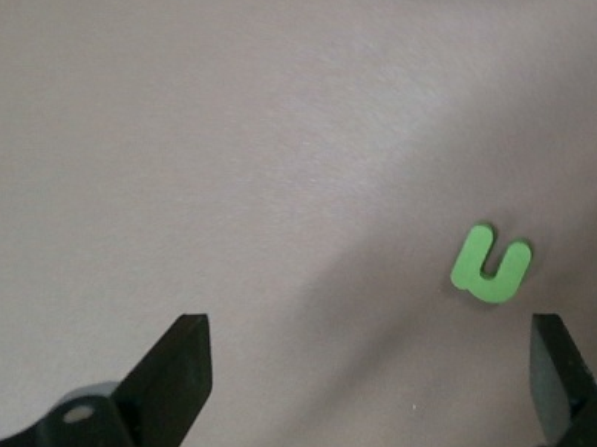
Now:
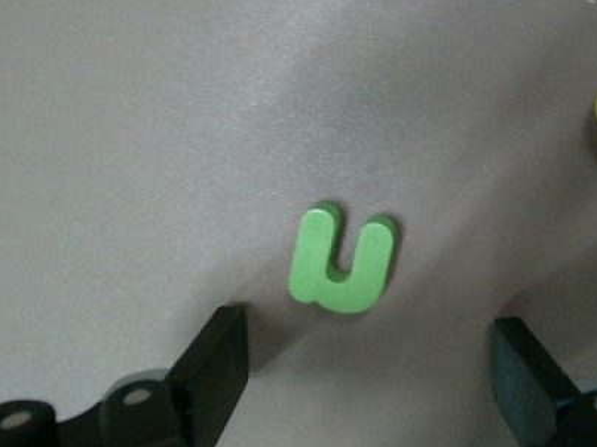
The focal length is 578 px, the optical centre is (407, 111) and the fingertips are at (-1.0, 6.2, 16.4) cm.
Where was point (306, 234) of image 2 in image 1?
[471, 242]
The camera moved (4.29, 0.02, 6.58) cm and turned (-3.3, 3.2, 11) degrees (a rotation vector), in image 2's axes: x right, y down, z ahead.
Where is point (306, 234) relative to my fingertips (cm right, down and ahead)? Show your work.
In image 1: (471, 242)
Lens distortion: small
Corrected for the turn = (471, 242) rotated by (3.3, -3.2, -11) degrees = (458, 196)
Disparity in x = 458 - 306 = 152 px
Pixels from centre = 458 - 407 = 51 px
Depth = (focal length * move right - pixels from centre * move ahead) / disparity = (578 * 4.29 - 51 * 6.58) / 152 = (2479.62 - 335.58) / 152 = 2144.04 / 152 = 14.1 cm
Right of the camera = (x - centre x) * depth / focal length = (306 - 407) * 14.1 / 578 = -2.5 cm
Down from the camera = (y - centre y) * depth / focal length = (234 - 111) * 14.1 / 578 = 3.0 cm
Offset = (right, down, depth) - fingertips = (-2.5, 3.0, 14.1) - (-1.0, 6.2, 16.4) = (-1.5, -3.2, -2.3) cm
Would closing now pinch that exact spot? no
